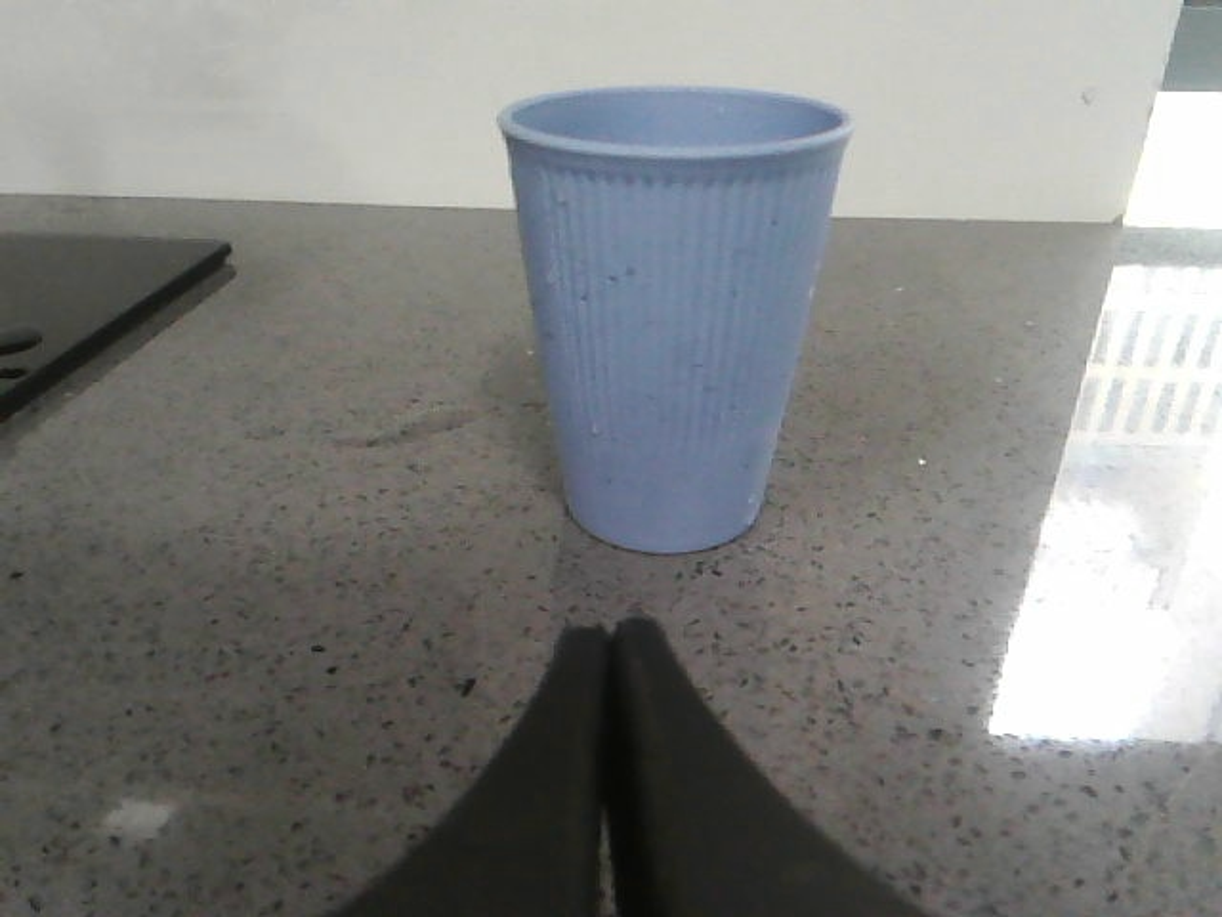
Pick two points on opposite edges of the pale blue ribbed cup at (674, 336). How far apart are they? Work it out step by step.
Real size ≈ 12.6 cm
Edge pixels: (674, 88), (674, 553)
Size in pixels = 553 − 88 = 465 px
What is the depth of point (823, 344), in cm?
38.1
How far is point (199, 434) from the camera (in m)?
0.309
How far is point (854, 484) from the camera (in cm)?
28.5
